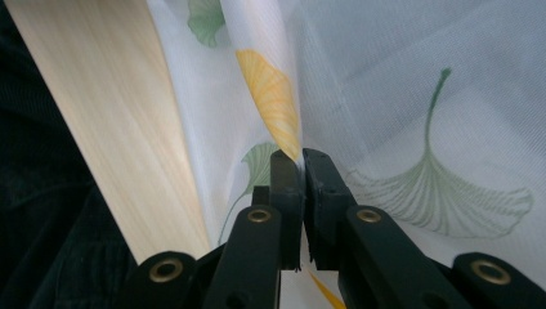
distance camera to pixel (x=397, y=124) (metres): 0.17
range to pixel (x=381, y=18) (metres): 0.17
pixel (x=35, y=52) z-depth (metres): 0.22
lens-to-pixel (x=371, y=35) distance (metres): 0.17
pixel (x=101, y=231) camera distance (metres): 0.21
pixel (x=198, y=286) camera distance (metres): 0.06
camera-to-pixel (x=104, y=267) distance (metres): 0.20
